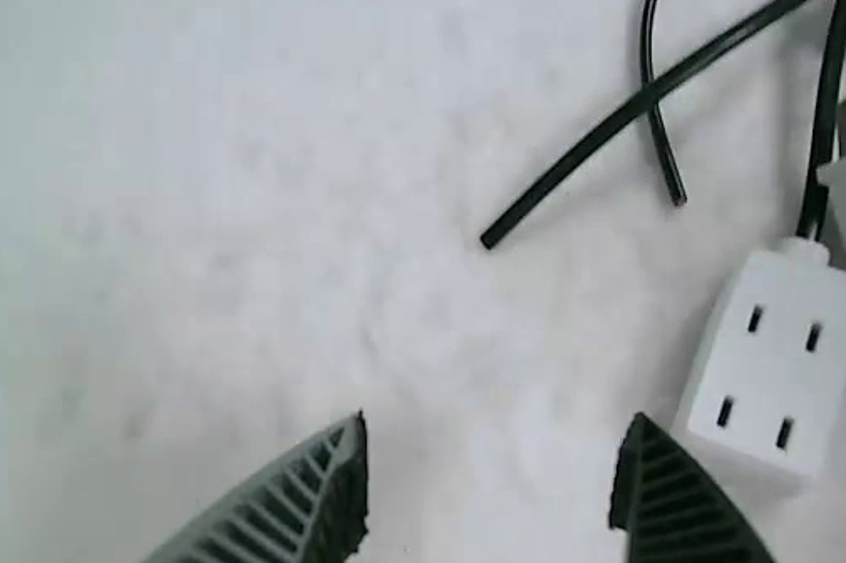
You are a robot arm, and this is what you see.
From the viewpoint of this photo, the plug at [766, 387] is 149 millimeters away.
Measured end to end, the plug at [766, 387] is approximately 50 millimeters.
